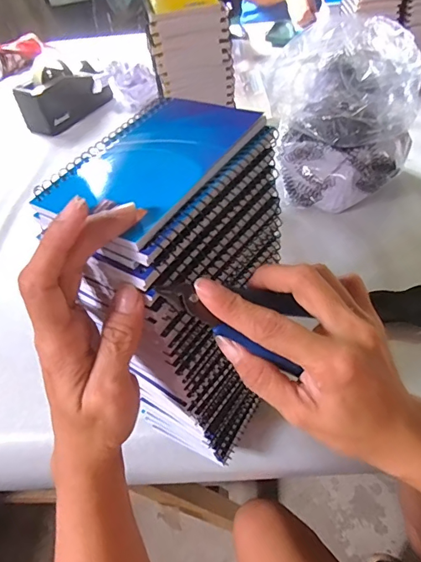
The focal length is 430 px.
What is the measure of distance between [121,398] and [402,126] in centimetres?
46.5

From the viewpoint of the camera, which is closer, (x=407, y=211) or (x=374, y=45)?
(x=374, y=45)

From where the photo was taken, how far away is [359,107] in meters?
0.488

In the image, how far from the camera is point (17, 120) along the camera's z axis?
3.209ft

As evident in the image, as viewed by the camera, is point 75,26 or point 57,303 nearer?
point 57,303

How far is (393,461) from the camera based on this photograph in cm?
23.3

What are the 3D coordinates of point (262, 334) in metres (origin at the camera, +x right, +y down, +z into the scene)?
(0.026, 0.026, 0.211)

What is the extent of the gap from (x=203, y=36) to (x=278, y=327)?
42.6 cm

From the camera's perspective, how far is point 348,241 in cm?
60.2

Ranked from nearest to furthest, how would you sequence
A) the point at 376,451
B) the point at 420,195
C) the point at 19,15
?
the point at 376,451
the point at 420,195
the point at 19,15

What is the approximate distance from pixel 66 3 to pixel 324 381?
254.0 centimetres

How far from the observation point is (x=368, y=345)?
0.215m

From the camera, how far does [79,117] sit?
91.7 centimetres

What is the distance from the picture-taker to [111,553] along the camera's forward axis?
0.245m

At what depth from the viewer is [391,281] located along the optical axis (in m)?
0.547

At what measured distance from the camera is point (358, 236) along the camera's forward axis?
599 mm

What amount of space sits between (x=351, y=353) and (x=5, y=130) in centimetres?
98.0

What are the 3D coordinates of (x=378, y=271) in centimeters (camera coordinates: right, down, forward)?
(22.5, -1.3, 56.1)

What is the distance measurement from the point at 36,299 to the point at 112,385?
0.055 metres

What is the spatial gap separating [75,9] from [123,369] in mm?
2608

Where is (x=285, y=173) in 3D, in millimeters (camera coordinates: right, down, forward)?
(117, -167, 659)

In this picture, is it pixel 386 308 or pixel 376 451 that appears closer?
pixel 376 451

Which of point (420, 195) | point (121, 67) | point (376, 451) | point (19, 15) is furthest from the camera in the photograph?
point (19, 15)
